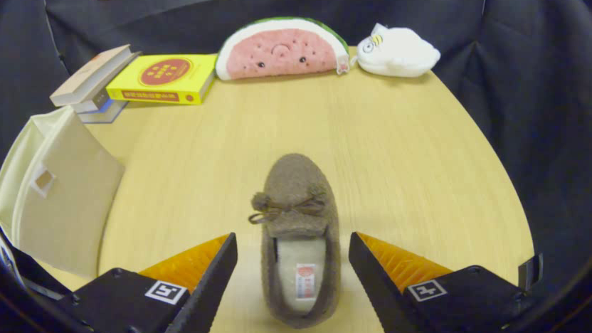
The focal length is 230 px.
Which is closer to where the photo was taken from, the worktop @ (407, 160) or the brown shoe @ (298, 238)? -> The brown shoe is in front.
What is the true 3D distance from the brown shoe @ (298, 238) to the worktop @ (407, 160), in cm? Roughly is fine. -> Just about 22 centimeters.
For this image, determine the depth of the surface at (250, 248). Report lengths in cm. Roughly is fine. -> It's about 25 centimeters away.
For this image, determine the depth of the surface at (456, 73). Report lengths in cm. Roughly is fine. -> Roughly 69 centimeters.
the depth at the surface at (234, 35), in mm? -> The depth is 415 millimeters.
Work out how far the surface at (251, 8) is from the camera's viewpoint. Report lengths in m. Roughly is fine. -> Its depth is about 0.56 meters.
